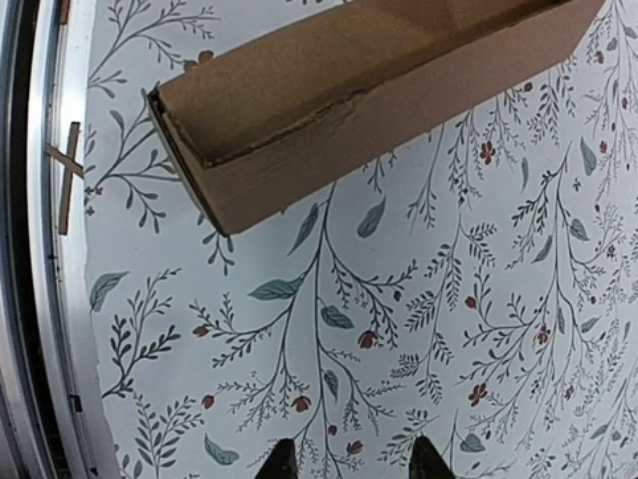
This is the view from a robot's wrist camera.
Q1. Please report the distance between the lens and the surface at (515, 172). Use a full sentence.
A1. From the lens, the surface at (515, 172) is about 11.5 in away.

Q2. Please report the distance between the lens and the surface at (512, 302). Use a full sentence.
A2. From the lens, the surface at (512, 302) is about 12.3 in away.

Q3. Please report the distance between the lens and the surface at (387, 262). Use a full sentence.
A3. From the lens, the surface at (387, 262) is about 10.5 in away.

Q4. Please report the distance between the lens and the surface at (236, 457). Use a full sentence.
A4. From the lens, the surface at (236, 457) is about 10.0 in away.

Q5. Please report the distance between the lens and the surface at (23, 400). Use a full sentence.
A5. From the lens, the surface at (23, 400) is about 8.1 in away.

